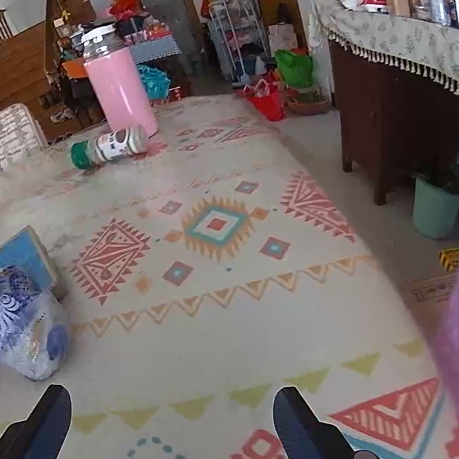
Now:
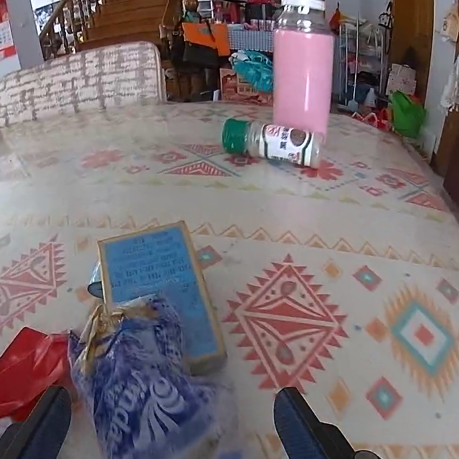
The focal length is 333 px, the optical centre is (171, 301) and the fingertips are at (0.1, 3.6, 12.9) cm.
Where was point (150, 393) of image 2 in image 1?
[0, 303]
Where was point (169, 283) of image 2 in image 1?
[23, 260]
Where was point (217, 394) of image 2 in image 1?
[39, 297]
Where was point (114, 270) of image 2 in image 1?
out of view
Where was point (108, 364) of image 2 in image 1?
out of view
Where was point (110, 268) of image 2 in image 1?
out of view
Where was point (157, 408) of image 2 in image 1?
[5, 310]
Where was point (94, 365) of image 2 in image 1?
out of view
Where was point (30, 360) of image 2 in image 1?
out of view
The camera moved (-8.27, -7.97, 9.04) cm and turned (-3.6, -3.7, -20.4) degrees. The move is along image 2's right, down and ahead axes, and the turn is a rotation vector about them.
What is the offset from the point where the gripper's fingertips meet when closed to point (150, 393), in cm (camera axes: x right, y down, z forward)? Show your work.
In image 1: (0, 303)
Lens distortion: too large to triangulate
Estimated depth ~ 11.2 cm
Right of the camera = (x - centre x) * depth / focal length = (150 - 171) * 11.2 / 333 = -0.7 cm
Down from the camera = (y - centre y) * depth / focal length = (393 - 301) * 11.2 / 333 = 3.1 cm
Offset = (right, down, depth) - fingertips = (-0.7, 3.1, 11.2) - (0.1, 3.6, 12.9) = (-0.8, -0.5, -1.7) cm
Would the fingertips close on that exact spot? yes
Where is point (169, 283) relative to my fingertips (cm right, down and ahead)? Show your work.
In image 1: (23, 260)
Lens distortion: too large to triangulate
Estimated depth ~ 17.2 cm
Right of the camera = (x - centre x) * depth / focal length = (169 - 171) * 17.2 / 333 = -0.1 cm
Down from the camera = (y - centre y) * depth / focal length = (283 - 301) * 17.2 / 333 = -0.9 cm
Offset = (right, down, depth) - fingertips = (-0.1, -0.9, 17.2) - (0.1, 3.6, 12.9) = (-0.2, -4.5, 4.3) cm
Would the fingertips close on that exact spot? no
